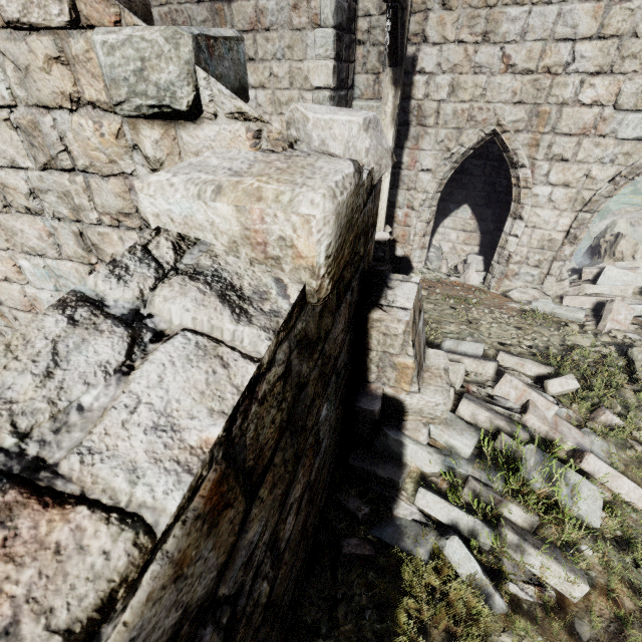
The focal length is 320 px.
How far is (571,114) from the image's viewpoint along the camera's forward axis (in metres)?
5.39

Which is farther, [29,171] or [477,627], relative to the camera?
[29,171]

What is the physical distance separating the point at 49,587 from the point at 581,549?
3962 mm

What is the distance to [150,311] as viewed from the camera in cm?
100

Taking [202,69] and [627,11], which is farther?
[627,11]

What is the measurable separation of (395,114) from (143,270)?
5677 mm

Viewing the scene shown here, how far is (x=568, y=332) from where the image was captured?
5.31 m

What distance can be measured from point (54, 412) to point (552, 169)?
303 inches

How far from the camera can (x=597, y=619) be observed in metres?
2.47

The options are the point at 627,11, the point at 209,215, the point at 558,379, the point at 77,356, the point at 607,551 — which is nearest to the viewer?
the point at 77,356

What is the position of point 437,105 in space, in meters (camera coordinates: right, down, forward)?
(2.22, -4.09, 6.11)

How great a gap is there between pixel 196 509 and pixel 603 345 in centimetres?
655

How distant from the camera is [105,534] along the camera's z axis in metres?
0.63

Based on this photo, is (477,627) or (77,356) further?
(477,627)

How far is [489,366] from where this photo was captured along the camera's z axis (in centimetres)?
427

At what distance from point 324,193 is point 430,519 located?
10.6 ft

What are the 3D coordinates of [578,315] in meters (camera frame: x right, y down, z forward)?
(4.78, -0.10, 5.96)

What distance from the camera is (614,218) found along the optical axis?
46.4 feet

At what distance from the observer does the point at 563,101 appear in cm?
534

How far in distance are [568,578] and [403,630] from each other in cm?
139

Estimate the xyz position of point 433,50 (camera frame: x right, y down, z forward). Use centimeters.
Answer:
(200, -479, 569)

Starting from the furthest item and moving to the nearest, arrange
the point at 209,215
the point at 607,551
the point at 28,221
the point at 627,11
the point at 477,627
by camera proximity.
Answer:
1. the point at 627,11
2. the point at 28,221
3. the point at 607,551
4. the point at 477,627
5. the point at 209,215

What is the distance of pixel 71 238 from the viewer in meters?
3.33
